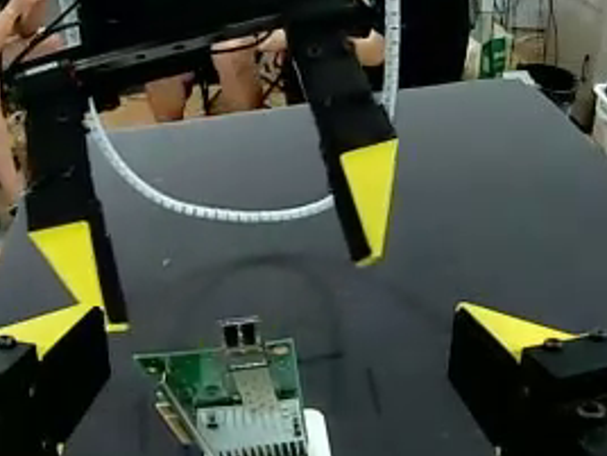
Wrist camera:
[INFO] the spot at pixel (585, 137) vs the spot at pixel (238, 286) farther: the spot at pixel (585, 137)
[INFO] the spot at pixel (313, 377) vs the spot at pixel (542, 184) farther: the spot at pixel (542, 184)
[INFO] the spot at pixel (315, 223) vs the spot at pixel (209, 123) farther: the spot at pixel (209, 123)
[INFO] the spot at pixel (130, 39) distance to camera: 5.9 in
[INFO] real distance the spot at pixel (542, 184) to the spot at pixel (209, 123): 16.2 in
[INFO] the spot at pixel (313, 377) distance from the spot at pixel (585, 137): 17.1 in
